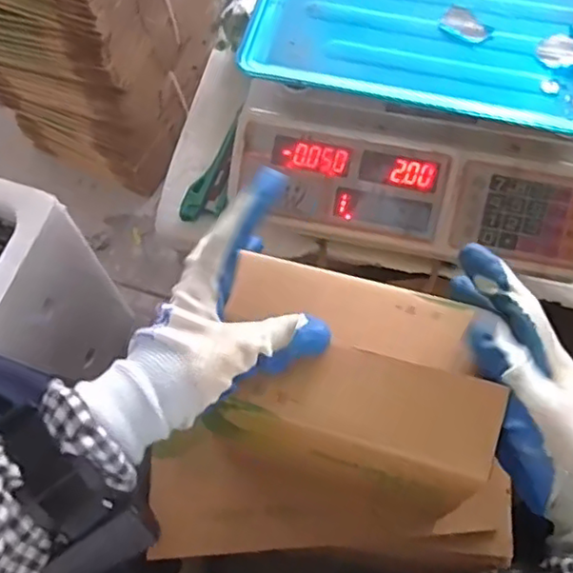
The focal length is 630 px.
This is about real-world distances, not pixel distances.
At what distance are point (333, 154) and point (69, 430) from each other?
0.339 meters

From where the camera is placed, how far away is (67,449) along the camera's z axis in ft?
1.009

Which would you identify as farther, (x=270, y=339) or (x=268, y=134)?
(x=268, y=134)

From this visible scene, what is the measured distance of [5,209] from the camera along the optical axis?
62.4 centimetres

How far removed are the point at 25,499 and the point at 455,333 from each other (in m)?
0.247

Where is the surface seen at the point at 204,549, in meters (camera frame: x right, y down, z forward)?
(-0.063, 0.204, 0.487)

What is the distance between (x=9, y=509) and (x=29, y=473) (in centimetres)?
1.9

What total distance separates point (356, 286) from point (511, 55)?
30.3 centimetres

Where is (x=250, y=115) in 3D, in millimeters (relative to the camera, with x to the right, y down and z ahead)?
(-31, -150, 552)

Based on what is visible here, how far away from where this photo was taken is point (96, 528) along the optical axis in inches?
13.48

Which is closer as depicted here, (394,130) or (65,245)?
(394,130)

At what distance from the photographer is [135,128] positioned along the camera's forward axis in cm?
87.2

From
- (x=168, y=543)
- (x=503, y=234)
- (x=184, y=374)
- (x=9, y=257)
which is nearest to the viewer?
(x=184, y=374)

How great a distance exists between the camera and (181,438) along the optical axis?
55.2 cm

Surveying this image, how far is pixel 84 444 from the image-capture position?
1.002 feet

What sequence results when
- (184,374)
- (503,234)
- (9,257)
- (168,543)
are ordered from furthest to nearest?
(9,257), (503,234), (168,543), (184,374)

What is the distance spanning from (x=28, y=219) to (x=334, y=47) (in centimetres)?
32.9

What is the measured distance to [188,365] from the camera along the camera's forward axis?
0.335 m

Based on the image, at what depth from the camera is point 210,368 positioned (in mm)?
338

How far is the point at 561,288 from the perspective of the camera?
563mm

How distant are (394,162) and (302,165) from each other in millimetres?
81

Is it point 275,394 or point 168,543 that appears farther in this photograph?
point 168,543

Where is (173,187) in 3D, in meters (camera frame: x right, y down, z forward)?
(-0.111, -0.098, 0.627)
